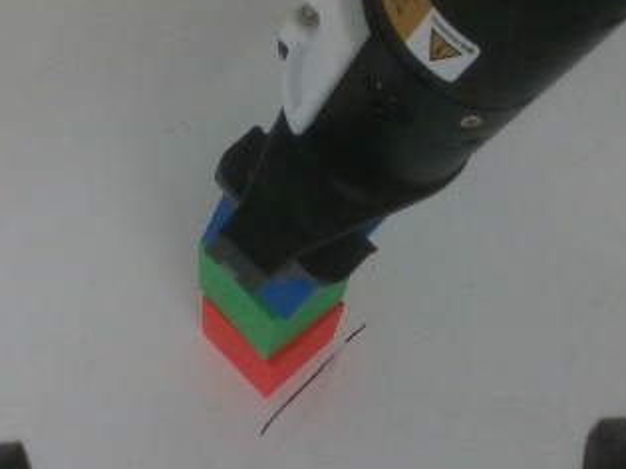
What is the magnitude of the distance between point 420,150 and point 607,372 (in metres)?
0.287

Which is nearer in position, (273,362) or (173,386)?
(273,362)

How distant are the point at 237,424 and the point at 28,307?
0.134 metres

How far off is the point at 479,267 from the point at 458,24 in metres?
0.324

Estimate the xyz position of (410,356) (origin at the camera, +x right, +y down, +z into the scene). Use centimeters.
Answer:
(5.4, 6.8, 49.6)

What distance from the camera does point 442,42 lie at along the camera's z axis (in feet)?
0.737

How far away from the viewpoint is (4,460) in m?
0.108

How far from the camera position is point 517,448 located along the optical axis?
0.475 metres

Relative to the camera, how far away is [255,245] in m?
0.318

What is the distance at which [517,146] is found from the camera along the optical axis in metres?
0.573

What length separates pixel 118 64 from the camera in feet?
1.914

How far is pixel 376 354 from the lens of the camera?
0.495m

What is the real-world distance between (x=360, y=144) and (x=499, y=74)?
57mm

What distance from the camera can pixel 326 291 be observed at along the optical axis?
38.7cm

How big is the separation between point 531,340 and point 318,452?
0.450 feet

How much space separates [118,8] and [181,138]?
0.114 meters

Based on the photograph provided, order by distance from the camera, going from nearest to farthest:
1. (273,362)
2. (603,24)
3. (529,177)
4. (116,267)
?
(603,24) → (273,362) → (116,267) → (529,177)

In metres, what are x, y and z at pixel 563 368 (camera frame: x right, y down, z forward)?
(0.138, 0.074, 0.500)

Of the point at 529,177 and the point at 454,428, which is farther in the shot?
the point at 529,177

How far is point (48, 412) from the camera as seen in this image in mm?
463

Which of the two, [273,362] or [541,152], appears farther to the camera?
[541,152]

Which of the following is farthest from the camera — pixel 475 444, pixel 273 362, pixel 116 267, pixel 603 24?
pixel 116 267

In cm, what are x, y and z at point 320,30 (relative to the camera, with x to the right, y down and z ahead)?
(0.2, -5.8, 25.8)
